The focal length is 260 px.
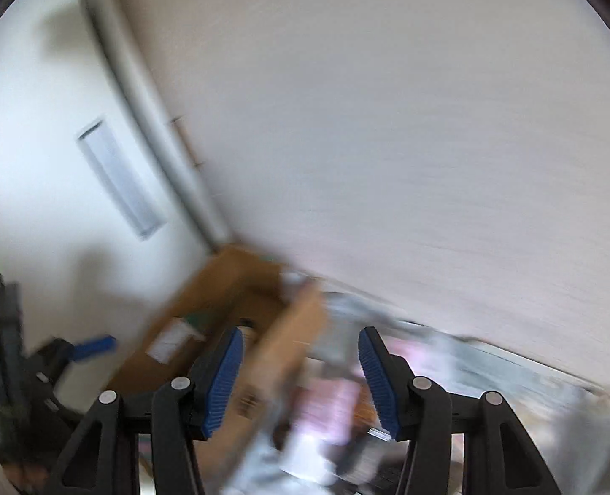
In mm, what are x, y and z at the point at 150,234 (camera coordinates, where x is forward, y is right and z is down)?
(376, -254, -26)

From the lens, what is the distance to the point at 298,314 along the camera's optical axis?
0.28 metres

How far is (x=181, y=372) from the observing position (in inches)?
13.34

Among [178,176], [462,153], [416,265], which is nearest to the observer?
[462,153]

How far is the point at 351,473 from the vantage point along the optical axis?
7.56 inches

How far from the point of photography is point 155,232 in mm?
383

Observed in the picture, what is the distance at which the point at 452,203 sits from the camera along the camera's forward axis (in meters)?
0.19

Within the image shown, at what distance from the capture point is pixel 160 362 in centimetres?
32.1

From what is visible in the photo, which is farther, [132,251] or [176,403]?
[132,251]

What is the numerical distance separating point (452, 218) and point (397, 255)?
0.270ft

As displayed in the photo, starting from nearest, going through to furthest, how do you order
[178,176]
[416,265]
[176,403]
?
[176,403], [416,265], [178,176]

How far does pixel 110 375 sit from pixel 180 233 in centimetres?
29.9

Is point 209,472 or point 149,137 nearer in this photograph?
point 209,472

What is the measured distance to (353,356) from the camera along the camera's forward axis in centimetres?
30.2

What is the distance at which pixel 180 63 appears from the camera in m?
0.26

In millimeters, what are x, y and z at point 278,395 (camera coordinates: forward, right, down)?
(282, -32, 182)

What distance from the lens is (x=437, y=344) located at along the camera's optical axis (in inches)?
10.78

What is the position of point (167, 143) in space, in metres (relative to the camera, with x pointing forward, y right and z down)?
(0.342, -0.212, -0.167)

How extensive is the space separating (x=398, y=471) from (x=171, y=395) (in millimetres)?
253

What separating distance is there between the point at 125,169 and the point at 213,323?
0.28 m

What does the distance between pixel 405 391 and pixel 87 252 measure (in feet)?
1.35

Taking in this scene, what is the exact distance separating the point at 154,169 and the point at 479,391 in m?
0.56

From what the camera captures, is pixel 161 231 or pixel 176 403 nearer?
pixel 176 403
